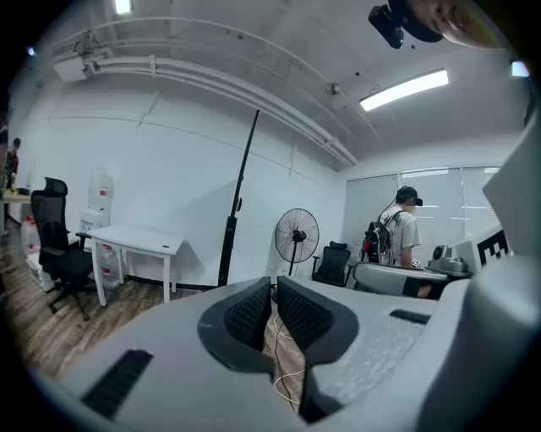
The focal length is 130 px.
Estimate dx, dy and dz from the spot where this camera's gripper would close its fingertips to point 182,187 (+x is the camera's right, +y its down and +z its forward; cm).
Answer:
(-122.3, -40.2, 134.6)

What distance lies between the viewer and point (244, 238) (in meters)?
1.889

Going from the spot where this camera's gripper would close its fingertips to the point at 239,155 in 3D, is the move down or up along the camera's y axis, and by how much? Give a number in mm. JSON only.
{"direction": "up", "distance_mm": 950}

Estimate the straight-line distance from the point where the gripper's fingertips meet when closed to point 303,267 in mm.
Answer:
2701

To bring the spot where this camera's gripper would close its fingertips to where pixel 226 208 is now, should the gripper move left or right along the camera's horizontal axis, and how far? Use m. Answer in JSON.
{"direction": "left", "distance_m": 0.695}

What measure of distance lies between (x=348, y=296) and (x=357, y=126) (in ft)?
12.468

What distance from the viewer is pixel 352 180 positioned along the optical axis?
2.616m

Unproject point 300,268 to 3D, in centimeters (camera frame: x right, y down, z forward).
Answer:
(54.2, 113.8, 249.6)

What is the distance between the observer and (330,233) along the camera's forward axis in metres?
2.841

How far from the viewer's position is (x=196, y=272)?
154.8 centimetres

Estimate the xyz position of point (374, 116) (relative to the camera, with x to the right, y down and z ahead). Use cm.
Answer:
(215.6, -211.1, 189.7)

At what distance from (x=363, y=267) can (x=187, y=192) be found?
1.890 metres

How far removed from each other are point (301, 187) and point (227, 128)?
1645mm

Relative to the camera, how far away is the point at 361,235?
2272mm

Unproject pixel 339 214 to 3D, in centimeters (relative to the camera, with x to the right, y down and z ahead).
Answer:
(151.2, 1.7, 278.3)

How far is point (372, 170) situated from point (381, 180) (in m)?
0.331

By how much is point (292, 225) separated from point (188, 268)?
164.8cm

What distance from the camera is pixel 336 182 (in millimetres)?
2973

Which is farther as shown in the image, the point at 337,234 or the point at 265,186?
the point at 337,234

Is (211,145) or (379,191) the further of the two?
(379,191)

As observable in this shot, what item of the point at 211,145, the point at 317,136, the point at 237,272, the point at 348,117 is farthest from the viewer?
the point at 348,117

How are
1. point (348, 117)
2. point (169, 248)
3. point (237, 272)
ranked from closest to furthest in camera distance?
point (169, 248) → point (237, 272) → point (348, 117)

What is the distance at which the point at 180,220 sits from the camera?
1458 mm

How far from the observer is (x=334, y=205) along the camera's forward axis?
2.915m

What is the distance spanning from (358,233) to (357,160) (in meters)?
1.622

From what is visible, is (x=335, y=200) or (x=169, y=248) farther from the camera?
(x=335, y=200)

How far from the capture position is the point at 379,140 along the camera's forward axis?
188.4 centimetres
